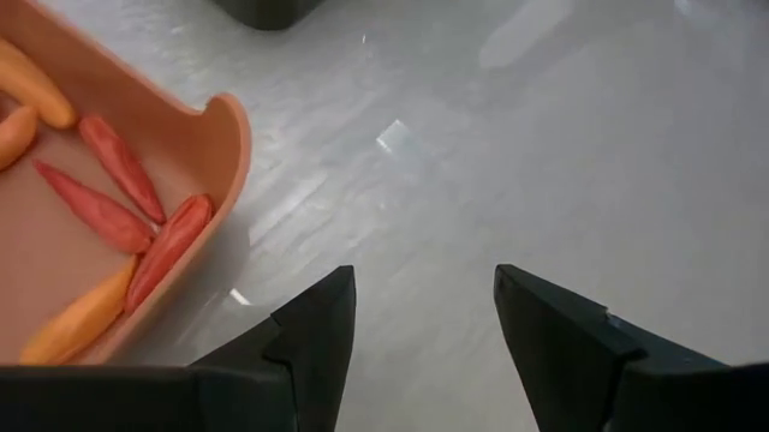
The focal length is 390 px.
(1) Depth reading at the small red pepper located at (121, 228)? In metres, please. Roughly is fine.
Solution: 0.17 metres
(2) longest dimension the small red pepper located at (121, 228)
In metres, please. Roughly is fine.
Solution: 0.06 metres
